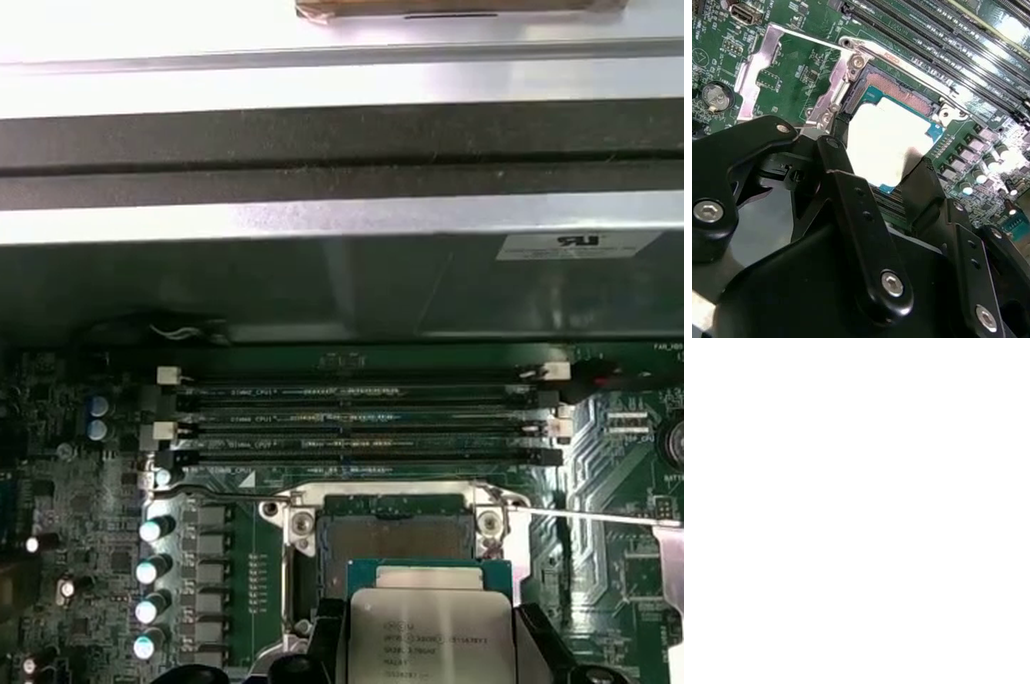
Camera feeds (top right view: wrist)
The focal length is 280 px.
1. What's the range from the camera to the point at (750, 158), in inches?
3.4 in.
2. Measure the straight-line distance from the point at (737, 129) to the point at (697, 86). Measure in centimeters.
14.4 cm.
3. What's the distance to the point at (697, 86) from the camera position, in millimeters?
203 mm.
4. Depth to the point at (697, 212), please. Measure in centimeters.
6.1 cm.
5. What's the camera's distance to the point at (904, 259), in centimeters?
8.3 cm.
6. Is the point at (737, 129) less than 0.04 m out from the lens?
No.
